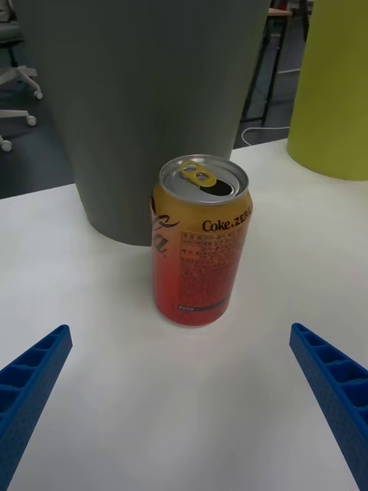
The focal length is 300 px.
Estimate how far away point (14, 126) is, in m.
2.434
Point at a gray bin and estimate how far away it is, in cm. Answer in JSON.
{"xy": [146, 107], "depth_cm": 21.2}
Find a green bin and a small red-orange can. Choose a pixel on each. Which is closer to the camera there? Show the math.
Green bin: pixel (334, 93), depth ≈ 37.0 cm
Small red-orange can: pixel (201, 242), depth ≈ 18.1 cm
Depths: 18.1 < 37.0
Answer: small red-orange can
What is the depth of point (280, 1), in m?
2.334
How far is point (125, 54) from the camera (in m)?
0.185
